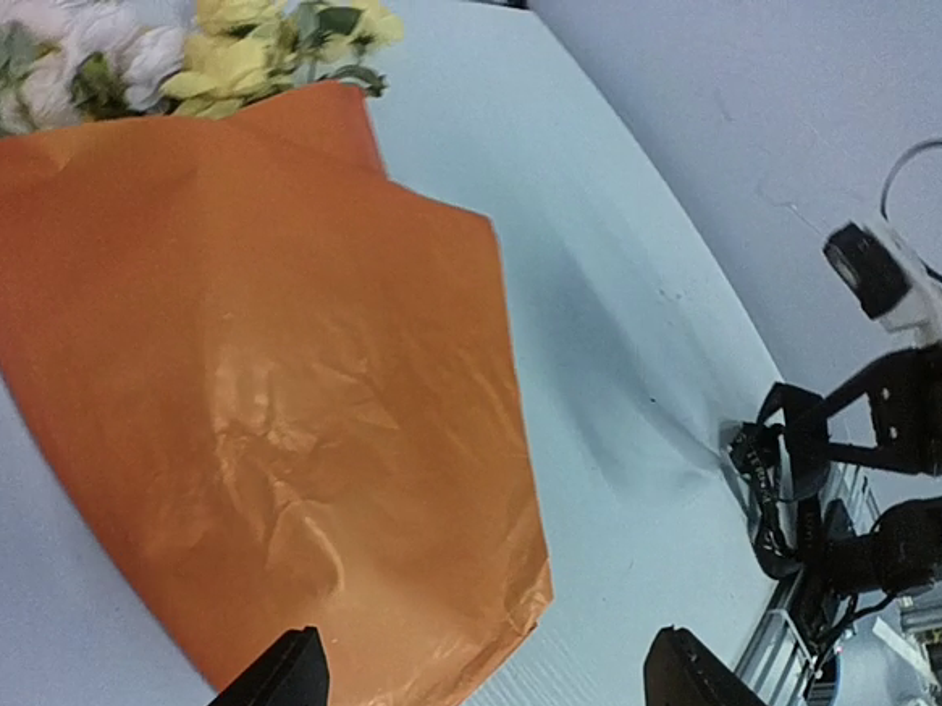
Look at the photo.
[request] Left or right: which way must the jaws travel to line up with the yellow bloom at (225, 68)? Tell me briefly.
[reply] From what I can see, left.
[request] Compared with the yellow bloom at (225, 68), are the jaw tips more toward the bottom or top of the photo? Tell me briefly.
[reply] The jaw tips are nearer the bottom of the photo than the yellow bloom at (225, 68).
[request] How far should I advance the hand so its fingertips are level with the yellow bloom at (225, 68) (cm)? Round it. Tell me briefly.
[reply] That'd be 21 cm.
